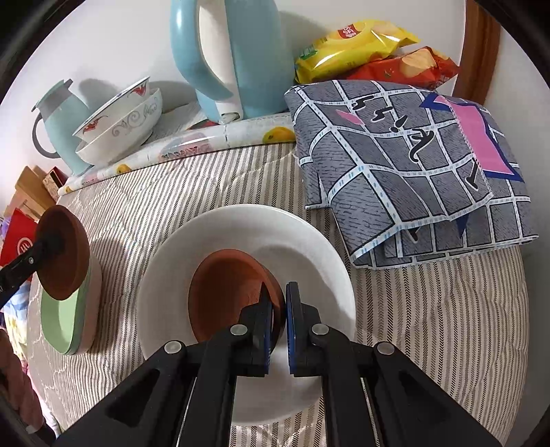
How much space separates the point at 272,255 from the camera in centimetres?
13.2

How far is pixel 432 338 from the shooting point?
0.382ft

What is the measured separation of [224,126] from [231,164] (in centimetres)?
4.7

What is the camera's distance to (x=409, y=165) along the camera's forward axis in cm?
14.0

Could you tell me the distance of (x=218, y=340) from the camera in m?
0.069

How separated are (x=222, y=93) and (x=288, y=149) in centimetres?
9.8

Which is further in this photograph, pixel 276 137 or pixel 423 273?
pixel 276 137

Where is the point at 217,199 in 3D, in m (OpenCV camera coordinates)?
(-0.062, -0.035, 0.205)

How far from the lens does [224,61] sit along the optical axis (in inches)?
6.53

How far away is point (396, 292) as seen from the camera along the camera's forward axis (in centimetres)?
13.9

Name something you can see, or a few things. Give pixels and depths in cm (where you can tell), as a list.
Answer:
- green plate (65, 320)
- terracotta bowl (230, 292): 12.2 cm
- white plate (303, 248): 11.6 cm
- folded grey checked cloth (413, 169): 13.9 cm

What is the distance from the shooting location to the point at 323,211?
179 millimetres

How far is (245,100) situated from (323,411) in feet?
1.011

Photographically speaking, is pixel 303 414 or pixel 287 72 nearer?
pixel 303 414

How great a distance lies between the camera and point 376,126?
153mm

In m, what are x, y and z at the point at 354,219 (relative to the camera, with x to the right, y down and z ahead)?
(0.042, -0.008, 0.113)

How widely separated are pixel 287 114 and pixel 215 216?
15.5 centimetres

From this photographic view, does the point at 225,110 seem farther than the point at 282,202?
Yes
